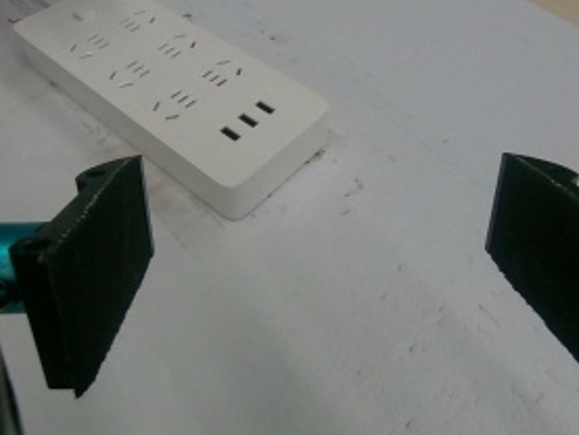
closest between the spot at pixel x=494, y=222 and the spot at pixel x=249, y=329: The spot at pixel x=494, y=222
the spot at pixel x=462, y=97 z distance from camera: 0.310 m
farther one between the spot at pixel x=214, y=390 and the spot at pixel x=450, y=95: The spot at pixel x=450, y=95
